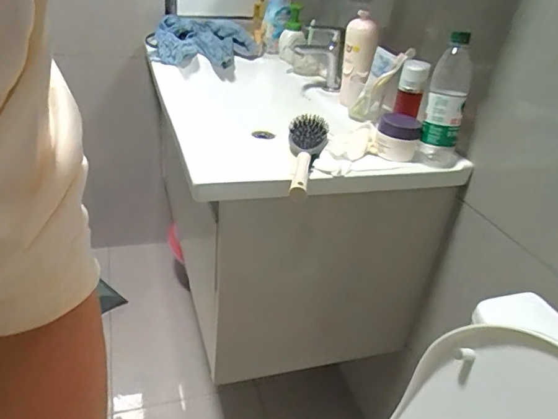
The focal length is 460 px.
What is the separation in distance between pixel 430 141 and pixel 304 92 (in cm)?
45.4

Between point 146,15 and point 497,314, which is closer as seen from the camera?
point 497,314

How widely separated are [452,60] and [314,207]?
0.45 metres

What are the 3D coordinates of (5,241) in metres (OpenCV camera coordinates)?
(-0.122, 0.014, 0.205)

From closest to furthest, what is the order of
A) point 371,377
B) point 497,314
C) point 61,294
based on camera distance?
point 61,294 → point 497,314 → point 371,377

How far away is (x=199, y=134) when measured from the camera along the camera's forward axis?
4.637 feet

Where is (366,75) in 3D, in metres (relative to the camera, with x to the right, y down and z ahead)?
(0.195, -0.297, 1.021)

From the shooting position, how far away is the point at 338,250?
1.14 m

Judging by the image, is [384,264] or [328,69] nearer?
[384,264]

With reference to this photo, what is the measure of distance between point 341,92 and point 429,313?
541mm

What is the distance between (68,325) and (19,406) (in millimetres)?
53

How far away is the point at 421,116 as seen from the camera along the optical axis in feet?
2.77

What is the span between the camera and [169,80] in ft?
4.18

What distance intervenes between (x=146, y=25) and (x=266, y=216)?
745mm

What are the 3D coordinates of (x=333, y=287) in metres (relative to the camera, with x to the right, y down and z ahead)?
(0.144, 0.208, 1.217)

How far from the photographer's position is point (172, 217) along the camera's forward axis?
1.67 meters

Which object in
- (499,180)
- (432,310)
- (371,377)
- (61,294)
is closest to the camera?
(61,294)

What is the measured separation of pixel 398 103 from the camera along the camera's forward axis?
893 mm

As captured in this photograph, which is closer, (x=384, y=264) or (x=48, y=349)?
(x=48, y=349)

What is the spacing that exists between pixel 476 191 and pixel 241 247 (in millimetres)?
675

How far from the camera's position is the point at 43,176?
0.22m

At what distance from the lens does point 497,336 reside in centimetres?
57.5

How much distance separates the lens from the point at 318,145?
0.77m
